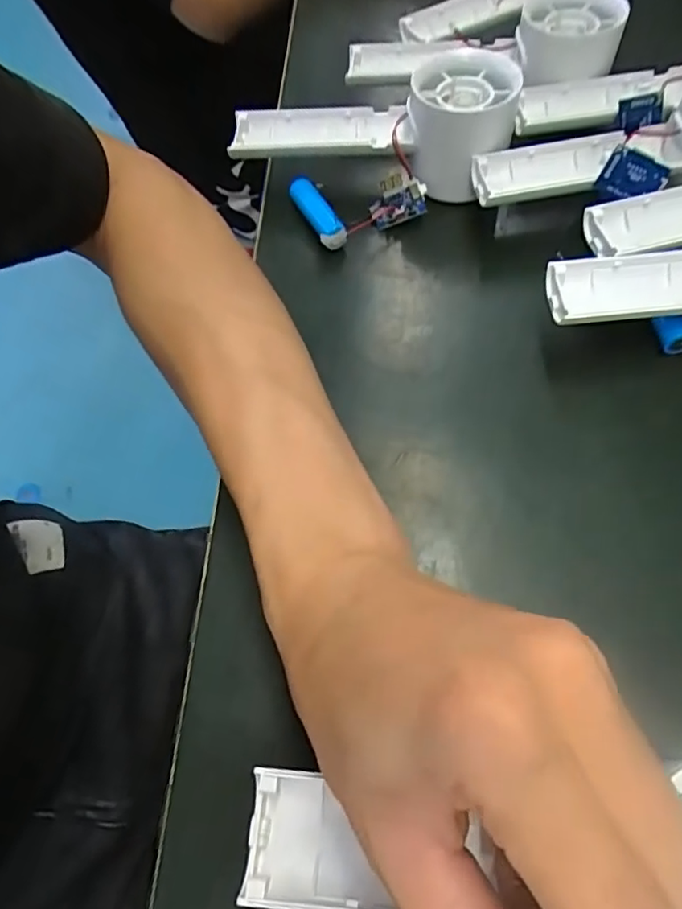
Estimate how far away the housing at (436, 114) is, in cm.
34.6
